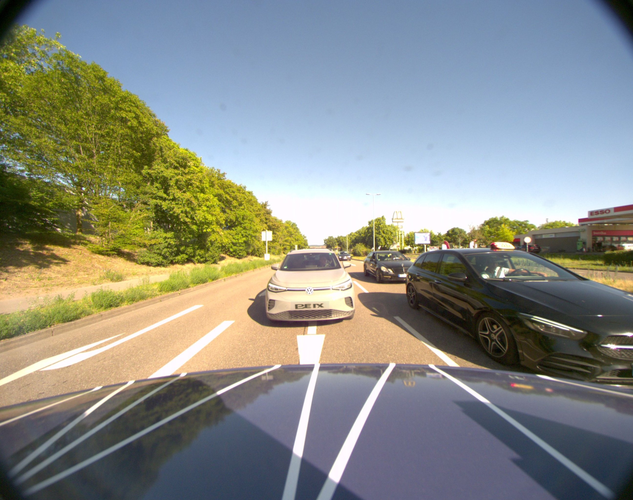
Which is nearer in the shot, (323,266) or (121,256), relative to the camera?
(323,266)

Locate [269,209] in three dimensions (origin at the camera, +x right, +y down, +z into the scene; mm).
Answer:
(-9664, -8638, 44205)

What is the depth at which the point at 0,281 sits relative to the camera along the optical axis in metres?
7.83

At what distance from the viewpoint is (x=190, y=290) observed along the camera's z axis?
31.1ft

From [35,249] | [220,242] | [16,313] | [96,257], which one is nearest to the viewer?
[16,313]

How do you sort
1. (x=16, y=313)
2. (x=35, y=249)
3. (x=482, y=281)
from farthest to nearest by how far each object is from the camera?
1. (x=35, y=249)
2. (x=16, y=313)
3. (x=482, y=281)

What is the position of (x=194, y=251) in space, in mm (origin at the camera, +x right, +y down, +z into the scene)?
(-10092, -64, 18217)

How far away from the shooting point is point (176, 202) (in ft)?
45.9

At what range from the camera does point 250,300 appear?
26.2ft

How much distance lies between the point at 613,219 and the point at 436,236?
1331 inches

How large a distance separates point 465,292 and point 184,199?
49.5 feet

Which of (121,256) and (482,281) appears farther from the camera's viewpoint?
(121,256)

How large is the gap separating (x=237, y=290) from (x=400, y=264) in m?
7.66

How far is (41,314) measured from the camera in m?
5.69

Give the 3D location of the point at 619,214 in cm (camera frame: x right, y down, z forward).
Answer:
(3480, -437, 2564)

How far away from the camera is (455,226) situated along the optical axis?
6481cm

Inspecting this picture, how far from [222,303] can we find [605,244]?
55.1 m

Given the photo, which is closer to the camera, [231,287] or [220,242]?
[231,287]

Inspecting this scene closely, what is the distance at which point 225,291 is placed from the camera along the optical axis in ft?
32.8

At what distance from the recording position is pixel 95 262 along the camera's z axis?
12.0 m

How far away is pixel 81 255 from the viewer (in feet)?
39.3

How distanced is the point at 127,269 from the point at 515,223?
8306 centimetres

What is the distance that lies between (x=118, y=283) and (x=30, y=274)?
2.70m
